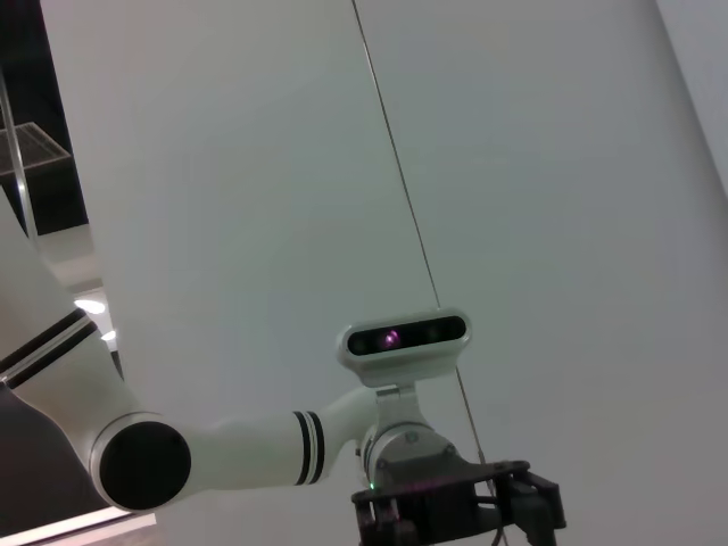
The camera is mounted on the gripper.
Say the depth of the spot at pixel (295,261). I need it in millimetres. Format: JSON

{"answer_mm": 833}

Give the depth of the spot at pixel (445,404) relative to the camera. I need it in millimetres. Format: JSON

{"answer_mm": 824}

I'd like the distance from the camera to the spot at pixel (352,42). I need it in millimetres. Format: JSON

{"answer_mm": 861}

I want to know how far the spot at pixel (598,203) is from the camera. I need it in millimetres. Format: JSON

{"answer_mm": 852}

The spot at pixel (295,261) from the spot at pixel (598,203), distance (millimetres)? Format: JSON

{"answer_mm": 379}

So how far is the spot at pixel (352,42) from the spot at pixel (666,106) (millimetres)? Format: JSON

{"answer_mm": 400}

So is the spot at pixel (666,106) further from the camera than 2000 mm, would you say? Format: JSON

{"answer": false}

